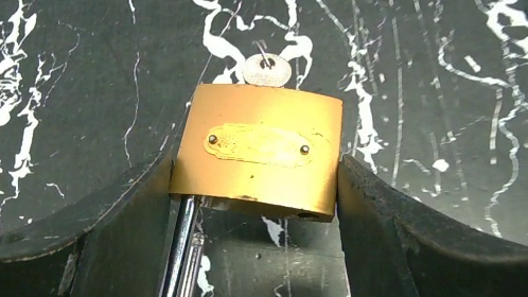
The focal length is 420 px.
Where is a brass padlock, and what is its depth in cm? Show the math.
Position in the image: (260, 145)
Edge pixels: (181, 143), (338, 158)
Span in pixels = √((338 − 181)² + (158 − 143)²) = 158 px
True span ≈ 5.5 cm
Distance from the camera = focal length × true span ÷ span in pixels = 420 × 5.5 ÷ 158 = 14.6 cm
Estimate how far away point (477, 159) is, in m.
0.210
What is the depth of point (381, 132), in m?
0.220
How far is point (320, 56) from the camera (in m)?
0.242
